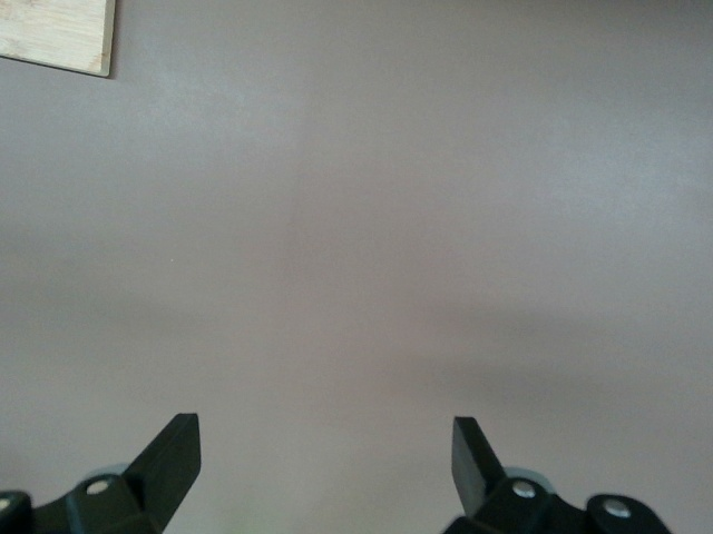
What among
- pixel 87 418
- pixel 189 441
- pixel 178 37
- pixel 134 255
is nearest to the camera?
pixel 189 441

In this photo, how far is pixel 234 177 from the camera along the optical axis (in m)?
0.523

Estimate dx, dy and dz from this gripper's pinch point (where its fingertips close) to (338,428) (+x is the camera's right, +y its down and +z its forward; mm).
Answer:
(-18, 158, 421)

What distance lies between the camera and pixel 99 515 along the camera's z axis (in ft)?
0.313

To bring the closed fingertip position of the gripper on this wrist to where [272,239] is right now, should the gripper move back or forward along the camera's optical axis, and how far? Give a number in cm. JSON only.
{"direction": "forward", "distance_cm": 37.3}

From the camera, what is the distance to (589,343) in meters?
0.556

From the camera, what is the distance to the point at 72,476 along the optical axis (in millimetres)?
605

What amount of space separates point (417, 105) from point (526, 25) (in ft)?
0.493

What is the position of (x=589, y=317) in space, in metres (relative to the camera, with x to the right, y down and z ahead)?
(0.296, 0.063, 0.550)

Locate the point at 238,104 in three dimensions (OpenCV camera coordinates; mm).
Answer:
(-142, -195, 507)

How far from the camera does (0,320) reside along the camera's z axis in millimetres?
562

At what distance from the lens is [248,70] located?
0.500 metres

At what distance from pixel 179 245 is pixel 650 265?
0.591 m

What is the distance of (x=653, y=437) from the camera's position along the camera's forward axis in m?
0.580

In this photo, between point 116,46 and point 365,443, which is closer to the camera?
point 116,46

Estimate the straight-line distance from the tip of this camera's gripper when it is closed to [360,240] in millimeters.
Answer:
384

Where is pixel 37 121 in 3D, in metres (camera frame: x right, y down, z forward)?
(-0.388, -0.177, 0.514)

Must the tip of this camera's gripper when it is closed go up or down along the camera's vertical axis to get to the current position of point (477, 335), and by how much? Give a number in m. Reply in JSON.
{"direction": "down", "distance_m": 0.027}

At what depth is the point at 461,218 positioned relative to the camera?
0.529 meters

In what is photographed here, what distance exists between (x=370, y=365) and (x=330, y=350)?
56 mm

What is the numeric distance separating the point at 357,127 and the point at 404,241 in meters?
0.149

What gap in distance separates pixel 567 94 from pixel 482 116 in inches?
3.97

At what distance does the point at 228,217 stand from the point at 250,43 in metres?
0.203

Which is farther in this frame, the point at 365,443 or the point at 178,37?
the point at 365,443

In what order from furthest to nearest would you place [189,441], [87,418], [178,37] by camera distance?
1. [87,418]
2. [178,37]
3. [189,441]

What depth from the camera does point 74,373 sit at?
1.886ft

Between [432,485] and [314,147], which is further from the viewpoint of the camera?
[432,485]
